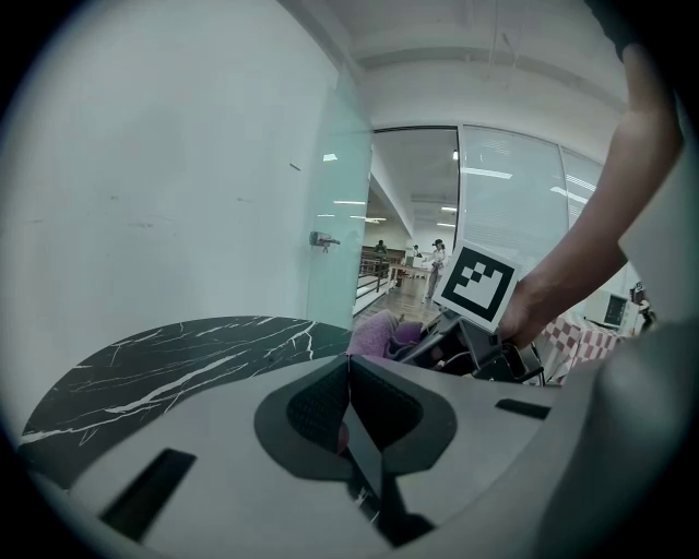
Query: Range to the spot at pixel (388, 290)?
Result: It's 156.1 inches away.
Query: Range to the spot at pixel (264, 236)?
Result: It's 29.8 inches away.
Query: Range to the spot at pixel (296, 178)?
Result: It's 33.1 inches away.
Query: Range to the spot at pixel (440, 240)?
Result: It's 126.7 inches away.
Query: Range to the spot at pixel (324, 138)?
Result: It's 36.8 inches away.
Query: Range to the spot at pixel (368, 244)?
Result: It's 153.8 inches away.
